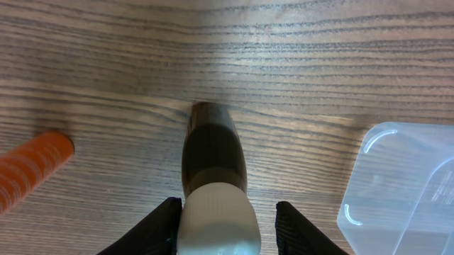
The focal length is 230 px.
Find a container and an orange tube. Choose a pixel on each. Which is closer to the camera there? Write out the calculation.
Container: pixel (396, 215), depth ≈ 22.6 cm
Orange tube: pixel (29, 163), depth ≈ 13.7 cm
Compare the depths: 13.7 < 22.6
Closer: orange tube
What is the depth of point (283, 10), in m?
0.155
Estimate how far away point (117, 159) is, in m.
0.183
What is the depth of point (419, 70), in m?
0.176
